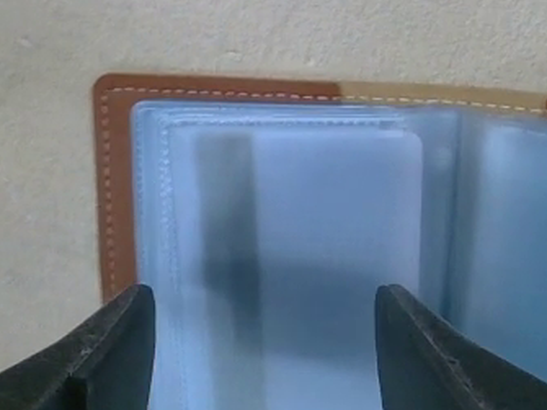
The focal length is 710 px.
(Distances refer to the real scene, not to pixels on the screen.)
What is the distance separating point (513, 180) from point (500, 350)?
0.039 meters

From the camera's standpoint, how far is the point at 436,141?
153 mm

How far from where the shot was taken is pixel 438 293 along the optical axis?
0.162 metres

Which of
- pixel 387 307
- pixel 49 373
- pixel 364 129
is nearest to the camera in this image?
pixel 49 373

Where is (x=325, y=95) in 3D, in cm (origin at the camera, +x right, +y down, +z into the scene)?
(1.2, -2.4, 15.9)

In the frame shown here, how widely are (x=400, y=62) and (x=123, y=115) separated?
6.6 centimetres

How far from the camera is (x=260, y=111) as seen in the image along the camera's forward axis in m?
0.161

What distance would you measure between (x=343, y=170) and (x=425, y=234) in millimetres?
23

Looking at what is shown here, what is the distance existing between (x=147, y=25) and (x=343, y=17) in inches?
1.77

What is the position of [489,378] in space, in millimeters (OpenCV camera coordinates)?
(29, 23, 93)

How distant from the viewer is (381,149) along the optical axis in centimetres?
15.5

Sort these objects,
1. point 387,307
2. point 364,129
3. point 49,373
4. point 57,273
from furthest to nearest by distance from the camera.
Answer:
point 57,273
point 364,129
point 387,307
point 49,373

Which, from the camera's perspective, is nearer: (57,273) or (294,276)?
(294,276)

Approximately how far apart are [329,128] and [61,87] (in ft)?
0.218

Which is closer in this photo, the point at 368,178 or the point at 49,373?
the point at 49,373

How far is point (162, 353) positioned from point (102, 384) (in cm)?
8.1

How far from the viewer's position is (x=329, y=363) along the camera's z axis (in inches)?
6.70

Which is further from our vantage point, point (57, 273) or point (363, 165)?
point (57, 273)

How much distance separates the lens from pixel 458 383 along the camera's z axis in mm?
91

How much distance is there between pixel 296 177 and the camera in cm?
16.0

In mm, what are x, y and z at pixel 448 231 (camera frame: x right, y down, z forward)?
(39, 6, 157)

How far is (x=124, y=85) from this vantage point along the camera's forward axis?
0.551 feet

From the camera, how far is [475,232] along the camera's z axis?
0.153m
